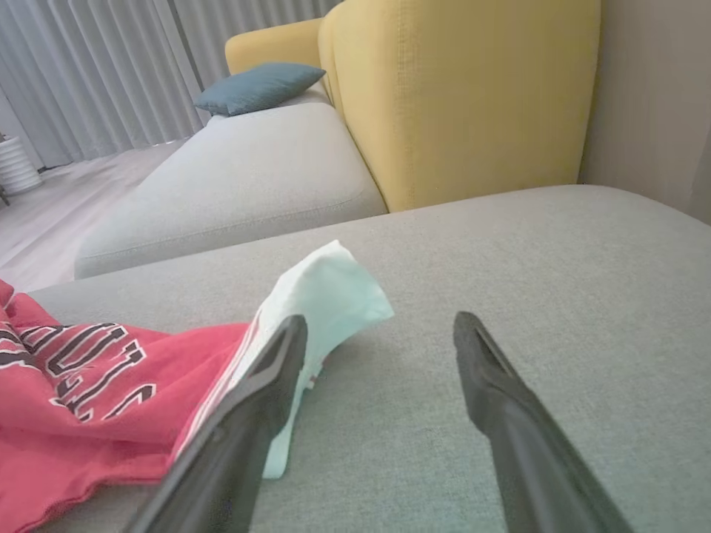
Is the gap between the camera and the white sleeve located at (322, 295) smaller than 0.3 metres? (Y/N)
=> Y.
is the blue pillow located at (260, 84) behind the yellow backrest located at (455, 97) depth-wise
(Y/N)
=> Y.
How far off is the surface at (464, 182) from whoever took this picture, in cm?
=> That's 56.4 centimetres.
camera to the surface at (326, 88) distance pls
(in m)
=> Close to 1.852 metres.
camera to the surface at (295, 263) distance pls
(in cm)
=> I'd estimate 36.8 centimetres.
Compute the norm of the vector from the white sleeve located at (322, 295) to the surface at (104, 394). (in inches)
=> Just about 6.2 inches.
